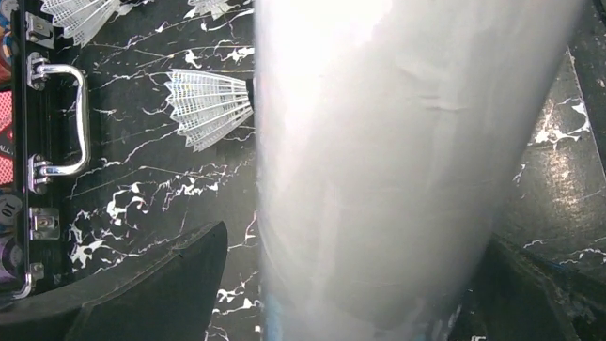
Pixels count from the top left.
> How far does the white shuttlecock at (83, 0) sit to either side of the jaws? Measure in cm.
Left: 23.4 cm.
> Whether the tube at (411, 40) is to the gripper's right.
Yes.
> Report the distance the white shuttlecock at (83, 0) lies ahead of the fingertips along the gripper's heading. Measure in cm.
26.7 cm.
